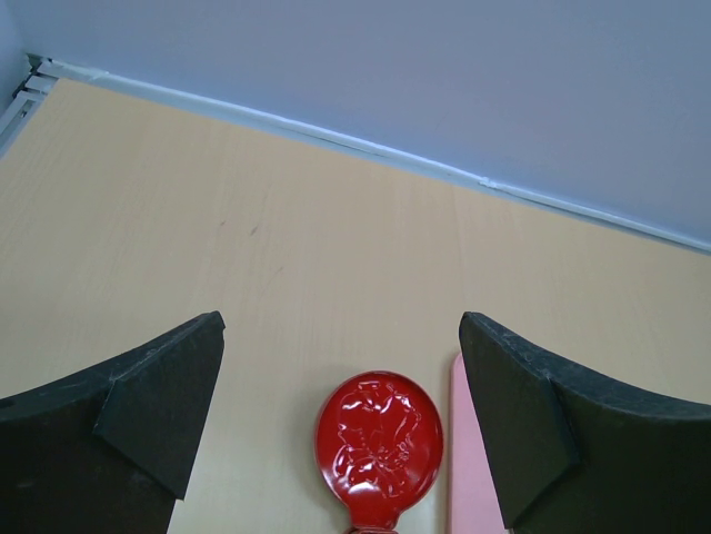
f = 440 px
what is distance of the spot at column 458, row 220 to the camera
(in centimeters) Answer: 57.2
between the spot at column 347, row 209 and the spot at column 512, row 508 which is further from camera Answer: spot at column 347, row 209
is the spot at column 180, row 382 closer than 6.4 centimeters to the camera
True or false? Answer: False
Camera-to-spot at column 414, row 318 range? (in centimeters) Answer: 46.9
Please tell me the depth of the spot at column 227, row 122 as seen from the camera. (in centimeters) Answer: 53.5
